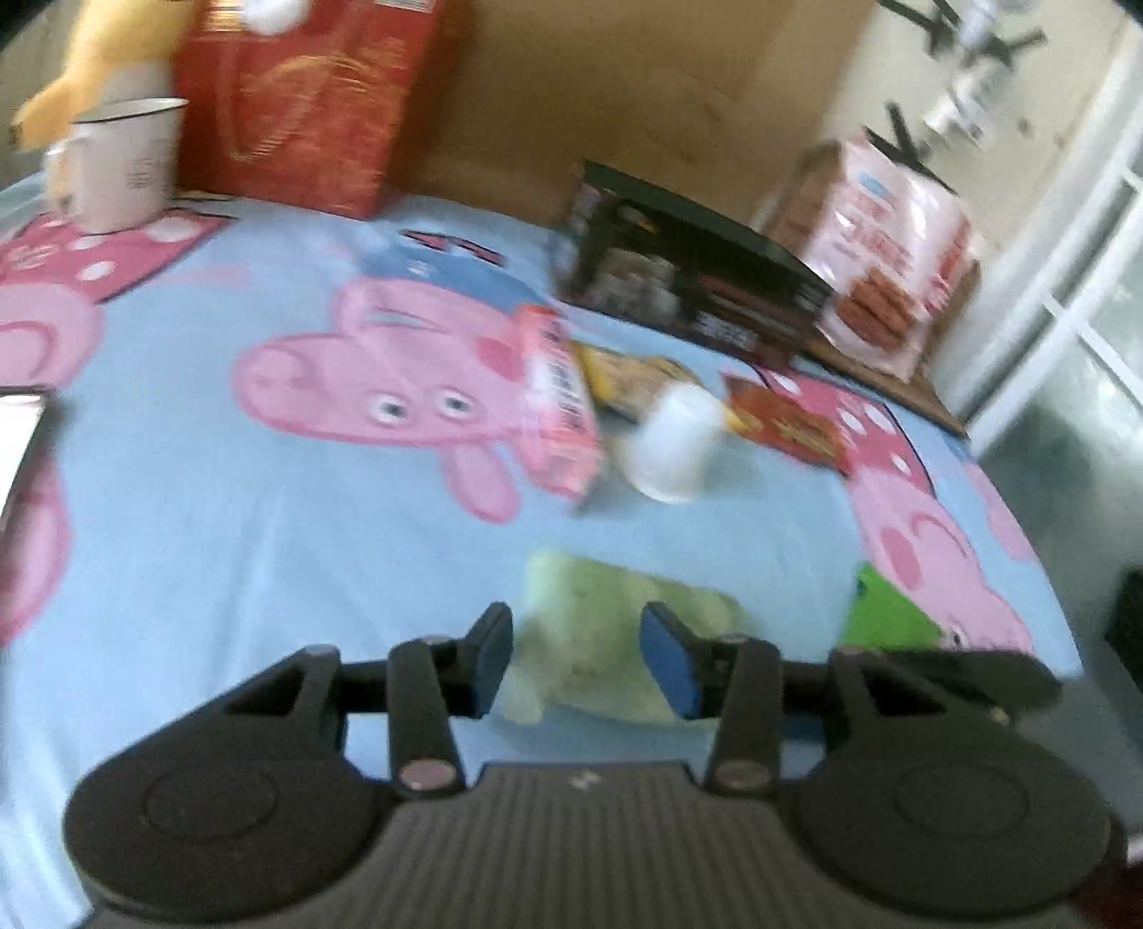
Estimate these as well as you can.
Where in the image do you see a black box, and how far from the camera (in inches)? 699,280, 13.2 inches
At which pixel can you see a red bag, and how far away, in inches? 314,107, 10.3 inches
